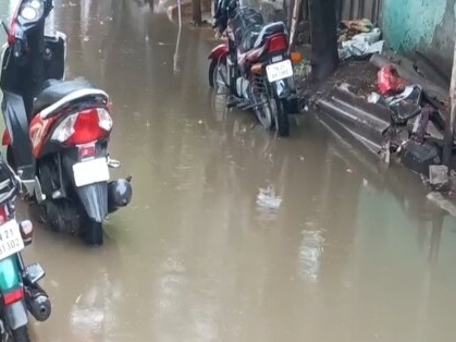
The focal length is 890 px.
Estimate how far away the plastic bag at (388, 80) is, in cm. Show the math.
Endpoints: (389, 64), (389, 95)
Actual size ≈ 26.4 cm
Apparent size = 95 - 64 = 31 px
Depth = focal length * actual size / apparent size = 890 * 26.4 / 31 = 757.9 cm
